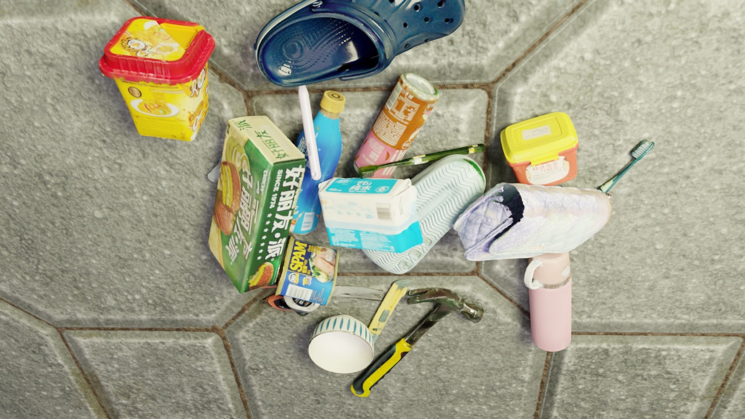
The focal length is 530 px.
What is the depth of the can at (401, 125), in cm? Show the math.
Opposite edges: (427, 80), (372, 177)
Real span across the line of sight ~ 14.9 cm
Span in pixels = sqrt((427 - 372)**2 + (177 - 80)**2) = 112 px
Distance from the camera = focal length * real span / span in pixels = 530 * 14.9 / 112 = 70.5 cm
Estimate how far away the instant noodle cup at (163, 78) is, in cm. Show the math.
Opposite edges: (156, 17), (156, 137)
Real span across the line of sight ~ 15.1 cm
Span in pixels = 137 - 17 = 120 px
Distance from the camera = focal length * real span / span in pixels = 530 * 15.1 / 120 = 66.7 cm
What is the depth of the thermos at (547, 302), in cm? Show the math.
Opposite edges: (545, 253), (554, 352)
Real span across the line of sight ~ 15.8 cm
Span in pixels = sqrt((554 - 545)**2 + (352 - 253)**2) = 99 px
Distance from the camera = focal length * real span / span in pixels = 530 * 15.8 / 99 = 84.6 cm
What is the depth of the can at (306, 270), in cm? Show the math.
Opposite edges: (315, 244), (302, 300)
Real span across the line of sight ~ 9.0 cm
Span in pixels = sqrt((315 - 302)**2 + (300 - 244)**2) = 57 px
Distance from the camera = focal length * real span / span in pixels = 530 * 9.0 / 57 = 83.7 cm
